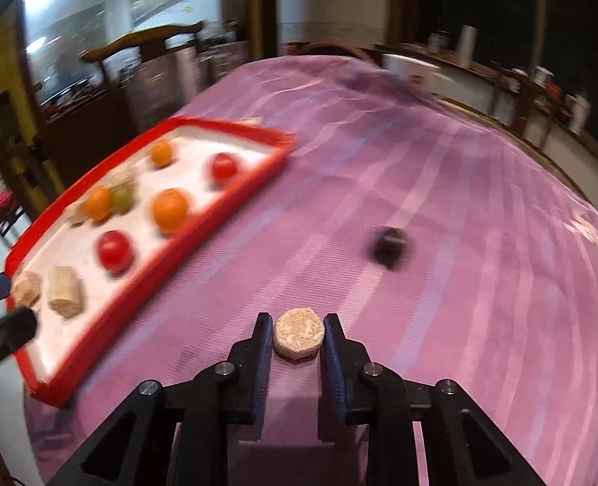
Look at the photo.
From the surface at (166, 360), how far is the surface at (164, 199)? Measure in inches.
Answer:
4.5 inches
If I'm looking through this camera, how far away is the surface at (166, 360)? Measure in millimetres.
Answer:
120 millimetres or so.
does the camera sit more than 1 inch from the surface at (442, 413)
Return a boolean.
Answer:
true
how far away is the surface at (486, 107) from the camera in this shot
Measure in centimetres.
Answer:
It's roughly 100.4 centimetres from the lens.
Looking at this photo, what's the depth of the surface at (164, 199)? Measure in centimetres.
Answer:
16.7 centimetres, roughly.
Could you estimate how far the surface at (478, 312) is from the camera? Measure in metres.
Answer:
0.138 metres, roughly.
